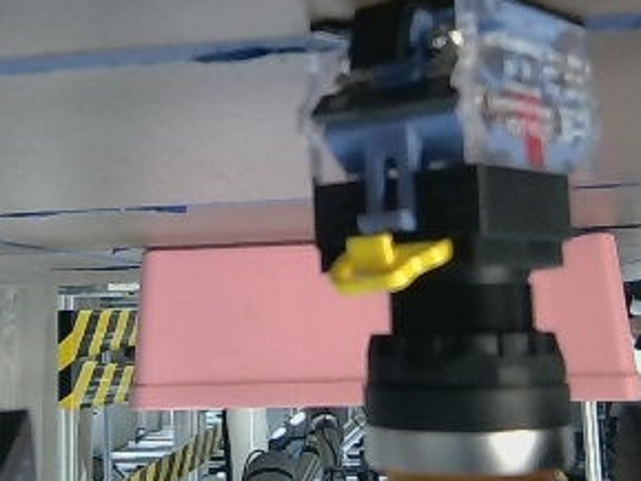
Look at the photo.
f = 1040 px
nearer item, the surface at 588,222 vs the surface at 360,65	surface at 360,65
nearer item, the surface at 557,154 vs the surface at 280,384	surface at 557,154
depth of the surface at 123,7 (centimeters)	14.7
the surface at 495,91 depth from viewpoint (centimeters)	14.3
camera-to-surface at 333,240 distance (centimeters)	15.4
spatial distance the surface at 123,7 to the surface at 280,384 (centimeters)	52.1
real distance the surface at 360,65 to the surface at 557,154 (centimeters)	3.2
